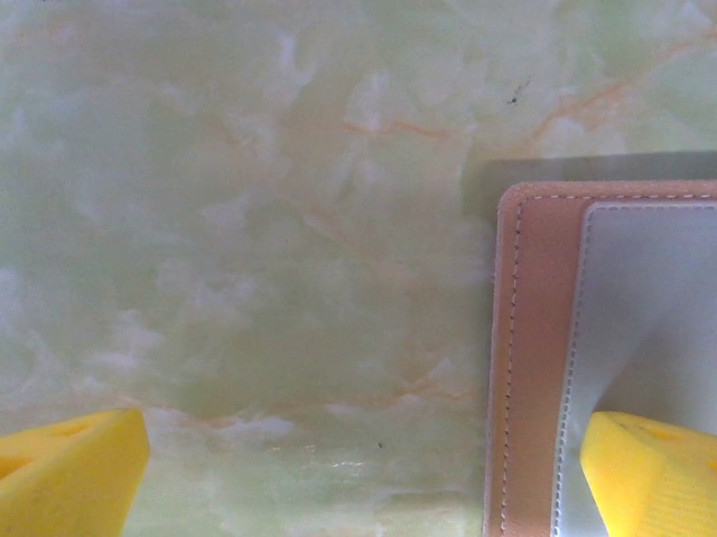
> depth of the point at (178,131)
~9.3 centimetres
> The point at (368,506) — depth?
~10.2 centimetres
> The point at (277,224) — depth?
~9.5 centimetres
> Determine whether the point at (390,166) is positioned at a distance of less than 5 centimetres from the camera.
no
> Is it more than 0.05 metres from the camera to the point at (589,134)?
yes
